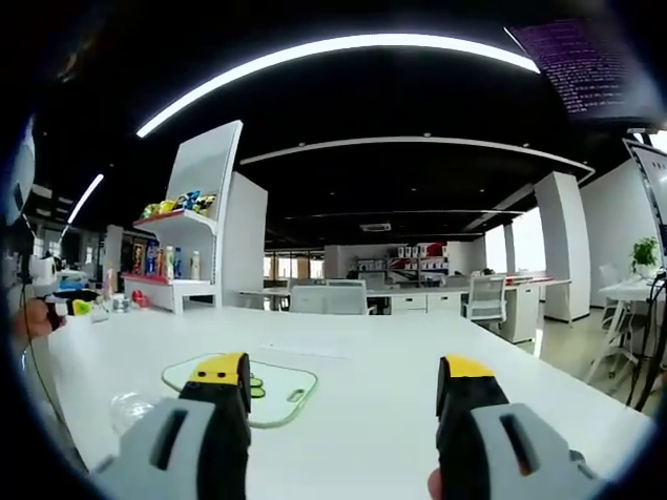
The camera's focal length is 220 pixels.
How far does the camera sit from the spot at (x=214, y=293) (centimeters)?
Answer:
119.8 centimeters
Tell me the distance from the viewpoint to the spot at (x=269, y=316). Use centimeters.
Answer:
104.1 centimeters
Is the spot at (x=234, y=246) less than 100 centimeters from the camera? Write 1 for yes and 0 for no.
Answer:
0
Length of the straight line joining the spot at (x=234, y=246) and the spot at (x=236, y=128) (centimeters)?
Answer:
198.5 centimeters
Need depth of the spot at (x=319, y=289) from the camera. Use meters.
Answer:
1.274 meters
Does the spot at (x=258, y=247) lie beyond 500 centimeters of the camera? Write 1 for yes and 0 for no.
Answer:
0
